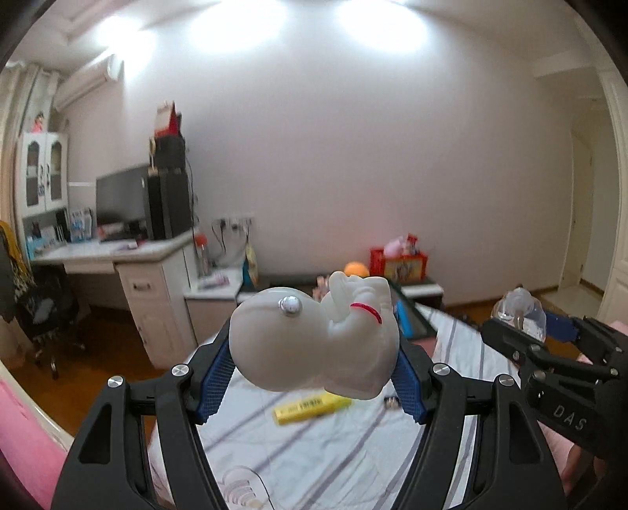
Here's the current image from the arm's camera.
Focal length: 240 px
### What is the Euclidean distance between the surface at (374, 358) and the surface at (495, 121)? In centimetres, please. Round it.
That's roughly 223 cm.

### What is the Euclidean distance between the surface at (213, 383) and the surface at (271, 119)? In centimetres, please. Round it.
That's roughly 150 cm.

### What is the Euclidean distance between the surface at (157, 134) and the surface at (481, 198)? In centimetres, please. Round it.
That's roughly 223 cm.

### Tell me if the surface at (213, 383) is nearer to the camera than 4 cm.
no

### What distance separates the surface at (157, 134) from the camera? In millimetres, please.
Looks like 1020 mm.

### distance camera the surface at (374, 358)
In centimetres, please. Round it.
I'd estimate 8 cm.

